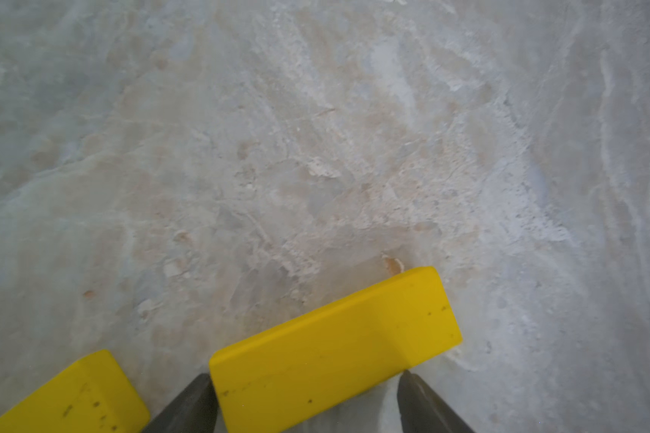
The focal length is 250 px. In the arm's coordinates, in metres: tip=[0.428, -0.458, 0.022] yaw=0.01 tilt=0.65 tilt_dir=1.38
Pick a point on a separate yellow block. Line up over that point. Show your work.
Separate yellow block: at (334, 355)
Where the gripper would land: (310, 383)
Error right in the picture: about 0.007 m
Error up in the picture: about 0.012 m
Picture right, in the arm's axes = (cos(yaw), sin(yaw)) = (cos(0.01), sin(0.01)) = (1.000, 0.010)
Picture up, in the arm's axes = (-sin(yaw), cos(yaw)) = (-0.010, 1.000)
Move = error right * picture right + error up * picture up = 0.007 * (1.000, 0.010) + 0.012 * (-0.010, 1.000) = (0.007, 0.012) m
New position = tip + move = (0.428, -0.458) + (0.007, 0.012) = (0.435, -0.446) m
Length of the move = sqrt(0.007^2 + 0.012^2) = 0.014 m
Lined up before moving (within 0.02 m)? 0.014 < 0.02, so yes
